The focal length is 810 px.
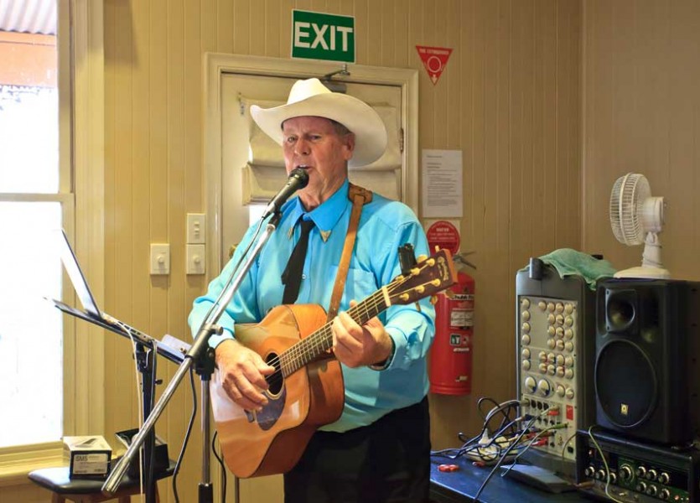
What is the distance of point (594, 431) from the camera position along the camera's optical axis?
2314mm

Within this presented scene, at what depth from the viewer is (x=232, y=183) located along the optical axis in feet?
10.2

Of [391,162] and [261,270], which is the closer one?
[261,270]

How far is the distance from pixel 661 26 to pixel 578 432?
71.5 inches

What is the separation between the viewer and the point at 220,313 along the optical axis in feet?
5.49

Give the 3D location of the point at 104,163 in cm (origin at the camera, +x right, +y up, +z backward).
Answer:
(-88, 32, -292)

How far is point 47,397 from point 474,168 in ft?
6.45

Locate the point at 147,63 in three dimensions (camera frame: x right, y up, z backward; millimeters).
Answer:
(-744, 690, -2975)

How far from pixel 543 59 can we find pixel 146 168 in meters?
1.87

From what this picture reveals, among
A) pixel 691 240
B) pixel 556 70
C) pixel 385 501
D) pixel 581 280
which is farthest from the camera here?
pixel 556 70

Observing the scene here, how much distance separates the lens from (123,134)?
2.95 meters

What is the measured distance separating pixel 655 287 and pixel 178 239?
5.56 feet

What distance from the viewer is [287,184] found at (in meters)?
1.83

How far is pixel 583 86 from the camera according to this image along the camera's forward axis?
3754 mm

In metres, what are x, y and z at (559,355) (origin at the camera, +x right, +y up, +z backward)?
(0.66, -0.33, -2.55)

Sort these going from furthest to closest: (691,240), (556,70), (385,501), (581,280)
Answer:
(556,70), (691,240), (581,280), (385,501)

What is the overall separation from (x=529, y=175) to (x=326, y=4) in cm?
119

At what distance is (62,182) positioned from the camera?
2926 mm

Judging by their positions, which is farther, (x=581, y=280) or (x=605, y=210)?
(x=605, y=210)

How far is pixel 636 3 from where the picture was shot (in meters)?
3.41

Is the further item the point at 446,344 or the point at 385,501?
the point at 446,344

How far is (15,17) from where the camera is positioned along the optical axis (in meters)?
2.90

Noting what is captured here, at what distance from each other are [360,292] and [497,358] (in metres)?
1.80
